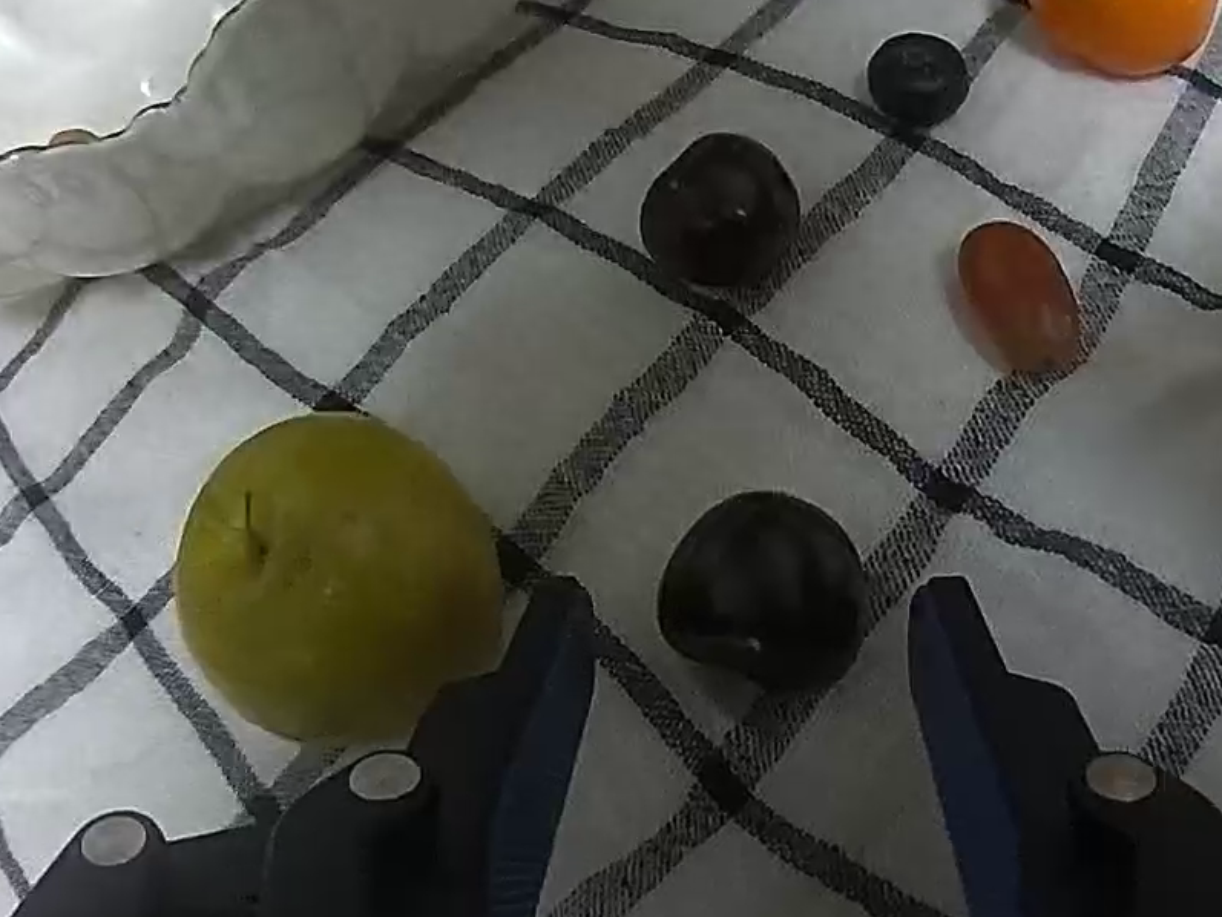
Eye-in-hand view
> Explaining to a person looking back at the camera: is the red oblong fruit located at column 1018, row 295 on their right or left relative to the dark plum?
left
> If a second camera were placed far out along the first camera's view direction, facing back at it, which object would it see as closer, the dark plum or the small dark round fruit located at column 919, row 80?
the small dark round fruit
> Of the right or left border of the picture, which does the red oblong fruit located at column 1018, row 295 sit nearer to?
right
> Assuming they are the same real size, which would fill more of this camera's frame, the small dark round fruit located at column 919, row 80 or the dark plum?
the dark plum
